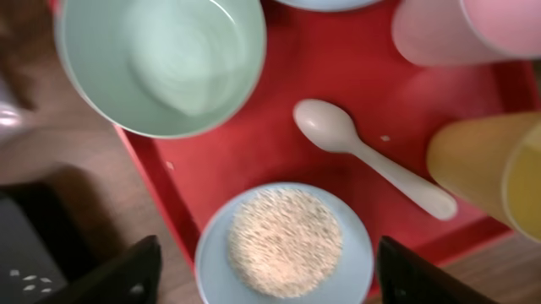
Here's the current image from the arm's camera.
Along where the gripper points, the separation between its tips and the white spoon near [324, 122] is 125 mm.
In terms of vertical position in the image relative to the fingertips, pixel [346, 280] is further down.
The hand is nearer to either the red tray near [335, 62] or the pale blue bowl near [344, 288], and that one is the pale blue bowl.
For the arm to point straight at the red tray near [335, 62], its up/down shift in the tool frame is 42 mm up.
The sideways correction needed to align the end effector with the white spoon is 40 mm right.
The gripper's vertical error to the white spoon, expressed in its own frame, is 2 mm up.
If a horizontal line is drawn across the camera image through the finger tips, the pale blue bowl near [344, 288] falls below it.
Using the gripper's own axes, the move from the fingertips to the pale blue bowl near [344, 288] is 56 mm right, 109 mm down and 68 mm forward.
